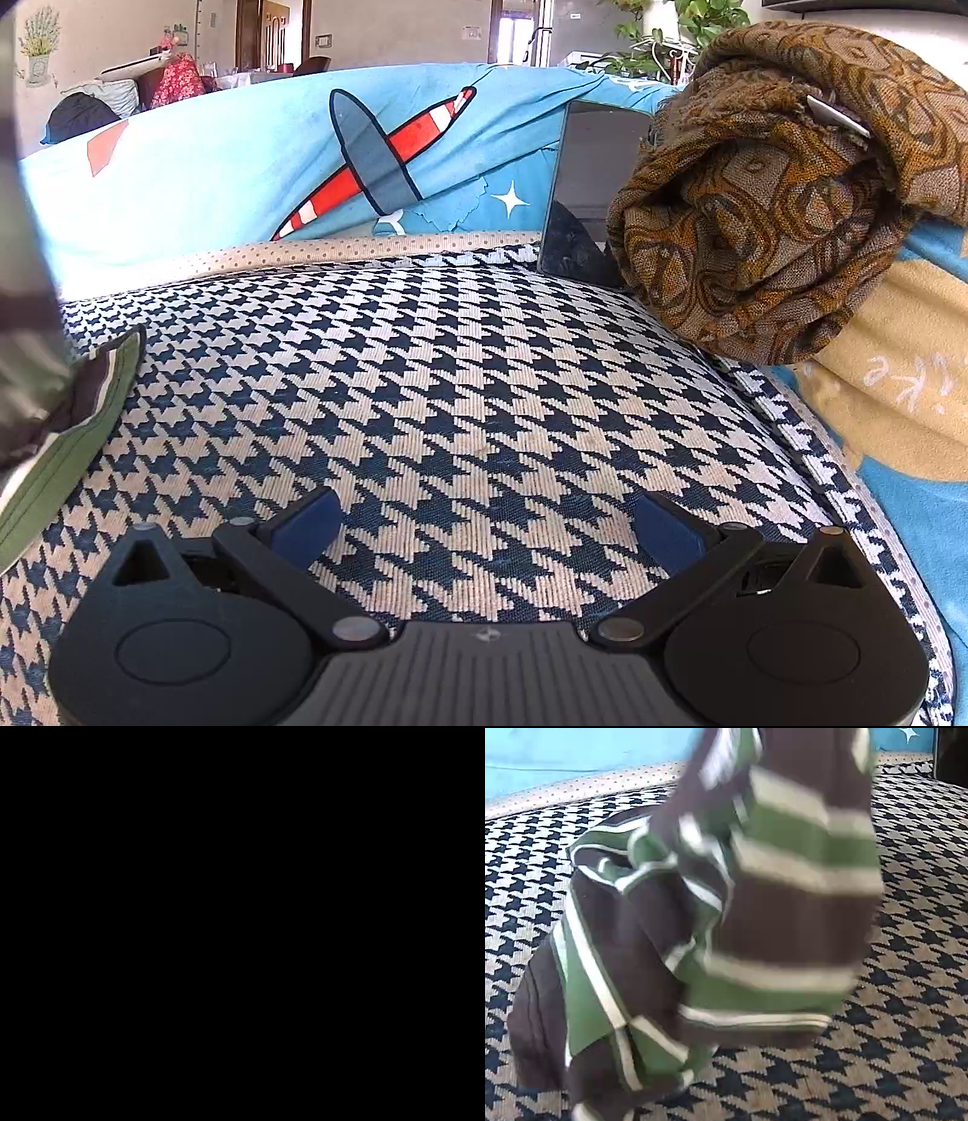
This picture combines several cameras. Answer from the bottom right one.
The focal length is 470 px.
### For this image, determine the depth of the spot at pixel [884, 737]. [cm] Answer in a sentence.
In camera coordinates, the spot at pixel [884, 737] has a depth of 54.5cm.

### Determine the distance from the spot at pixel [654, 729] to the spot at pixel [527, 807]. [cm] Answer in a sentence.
In the real scene, the spot at pixel [654, 729] and the spot at pixel [527, 807] are separated by 16.3cm, point to point.

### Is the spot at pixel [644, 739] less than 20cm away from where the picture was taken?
no

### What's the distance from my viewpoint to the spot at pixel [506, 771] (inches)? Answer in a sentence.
The spot at pixel [506, 771] has a depth from the camera of 17.9in.

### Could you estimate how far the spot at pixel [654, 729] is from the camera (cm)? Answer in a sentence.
From the viewpoint of this photo, the spot at pixel [654, 729] is 48.0cm away.

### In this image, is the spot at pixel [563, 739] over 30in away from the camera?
no

